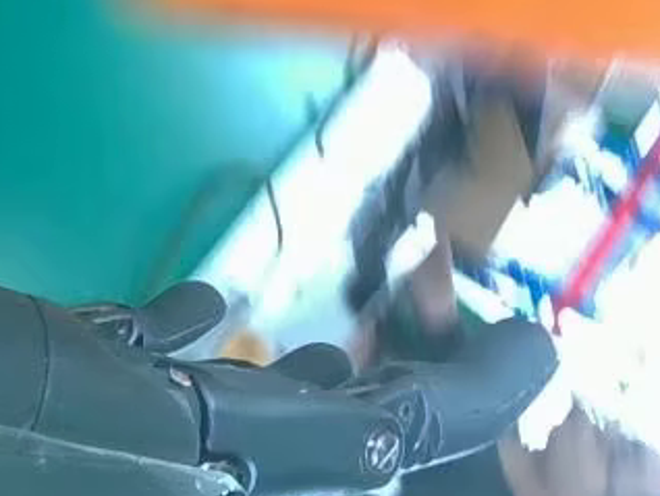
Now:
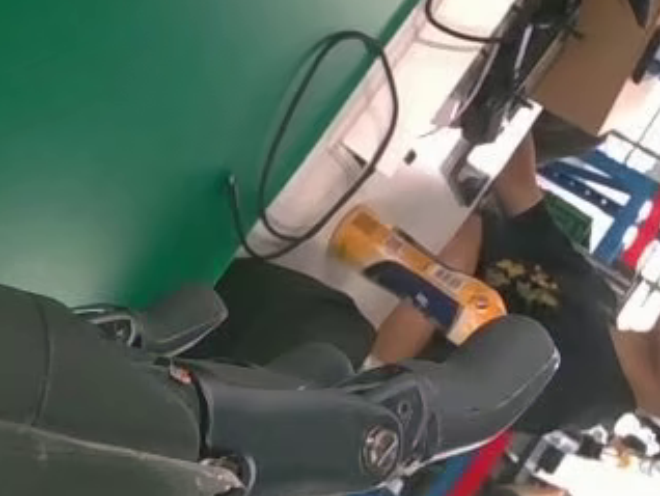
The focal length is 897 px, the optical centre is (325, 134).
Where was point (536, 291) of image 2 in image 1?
hidden
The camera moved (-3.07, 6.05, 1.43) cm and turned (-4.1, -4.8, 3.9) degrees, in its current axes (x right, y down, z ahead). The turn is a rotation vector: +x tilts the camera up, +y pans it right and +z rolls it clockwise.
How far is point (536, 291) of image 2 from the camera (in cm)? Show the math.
Match in image 1: hidden, so can't triangulate
Estimated depth ≈ 127.5 cm
